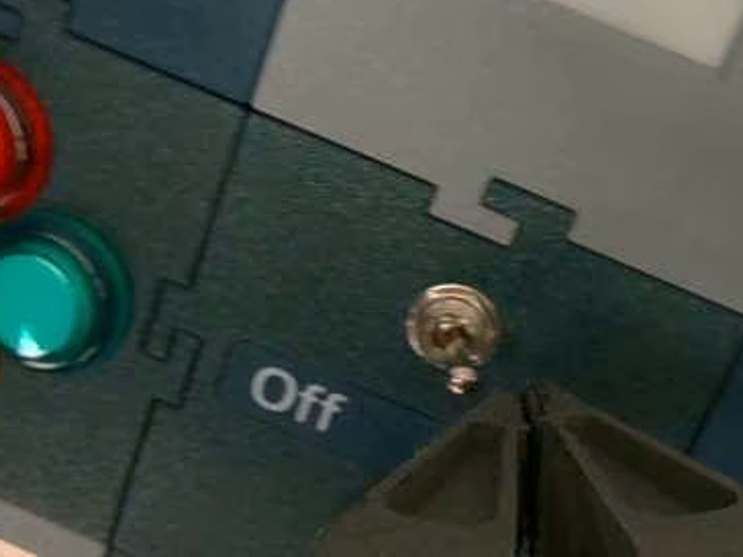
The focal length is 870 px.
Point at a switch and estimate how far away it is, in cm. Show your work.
Pixel: (454, 327)
Endpoints: (421, 292), (487, 362)
Size in the image = √((487 − 421)² + (362 − 292)²) = 96 px
Actual size ≈ 1.8 cm
Depth = focal length × actual size ÷ size in the image = 870 × 1.8 ÷ 96 = 16.3 cm
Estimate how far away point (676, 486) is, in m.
0.095
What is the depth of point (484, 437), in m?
0.110
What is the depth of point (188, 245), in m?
0.165
